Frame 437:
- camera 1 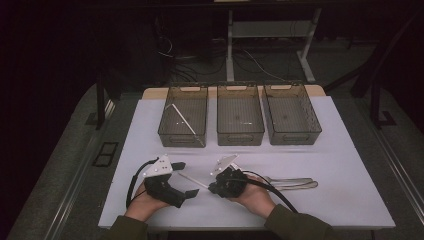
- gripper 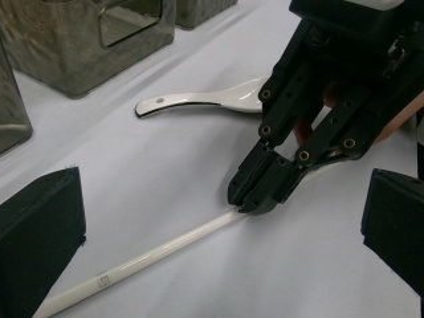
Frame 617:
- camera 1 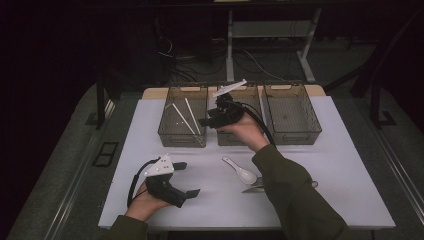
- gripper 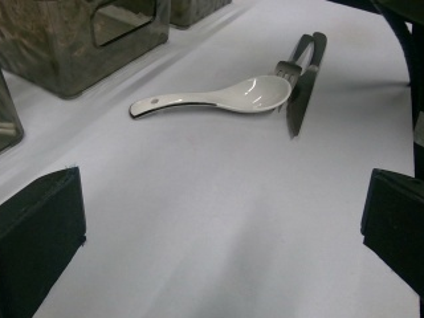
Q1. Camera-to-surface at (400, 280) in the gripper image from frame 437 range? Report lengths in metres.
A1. roughly 0.170 m

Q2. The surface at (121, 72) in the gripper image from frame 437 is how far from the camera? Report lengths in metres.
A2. roughly 0.267 m

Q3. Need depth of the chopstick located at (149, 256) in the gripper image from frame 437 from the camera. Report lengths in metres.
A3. roughly 0.154 m

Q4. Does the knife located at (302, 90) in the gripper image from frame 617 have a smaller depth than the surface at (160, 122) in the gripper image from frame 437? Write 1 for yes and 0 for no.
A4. 0

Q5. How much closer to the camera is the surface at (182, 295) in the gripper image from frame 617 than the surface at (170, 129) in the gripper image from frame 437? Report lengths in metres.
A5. 0.083 m

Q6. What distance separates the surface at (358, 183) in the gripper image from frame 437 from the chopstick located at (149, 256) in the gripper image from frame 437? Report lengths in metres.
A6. roughly 0.160 m

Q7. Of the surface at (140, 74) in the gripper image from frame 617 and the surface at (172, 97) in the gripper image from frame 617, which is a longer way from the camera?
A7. the surface at (140, 74) in the gripper image from frame 617

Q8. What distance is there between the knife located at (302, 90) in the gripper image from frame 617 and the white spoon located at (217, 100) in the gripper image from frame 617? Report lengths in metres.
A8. roughly 0.095 m

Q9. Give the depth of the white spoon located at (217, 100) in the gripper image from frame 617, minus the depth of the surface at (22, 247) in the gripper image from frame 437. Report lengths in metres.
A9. 0.188 m

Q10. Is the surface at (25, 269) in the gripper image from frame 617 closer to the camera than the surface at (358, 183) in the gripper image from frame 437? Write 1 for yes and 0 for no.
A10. 1

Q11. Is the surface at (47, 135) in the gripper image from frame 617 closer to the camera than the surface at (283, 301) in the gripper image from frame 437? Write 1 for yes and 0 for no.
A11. 0

